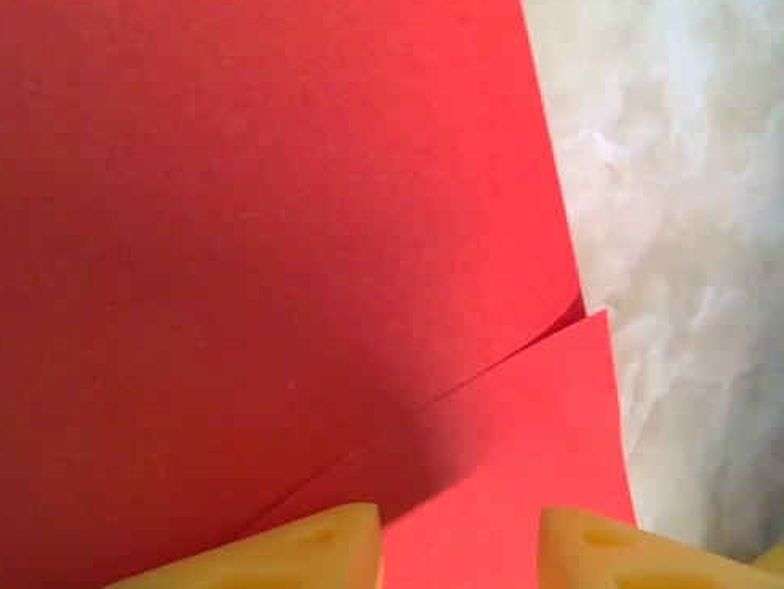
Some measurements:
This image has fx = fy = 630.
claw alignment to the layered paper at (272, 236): 0.02 m left, then 0.04 m up
